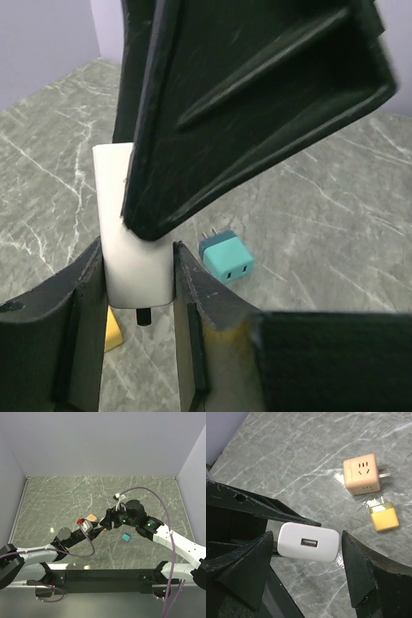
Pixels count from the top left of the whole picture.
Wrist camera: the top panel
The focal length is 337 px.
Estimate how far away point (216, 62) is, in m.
0.087
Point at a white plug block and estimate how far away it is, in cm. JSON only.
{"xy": [138, 276], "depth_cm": 10.0}
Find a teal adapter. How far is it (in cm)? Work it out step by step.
Location: (228, 260)
Edge pixels: (212, 236), (239, 277)
Apparent size = √((239 − 212)² + (277 − 236)²) = 49 px
Actual size ≈ 4.9 cm
Distance = focal length × actual size / apparent size = 337 × 4.9 / 49 = 33.7 cm
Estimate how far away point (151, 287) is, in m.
0.091
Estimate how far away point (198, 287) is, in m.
0.094
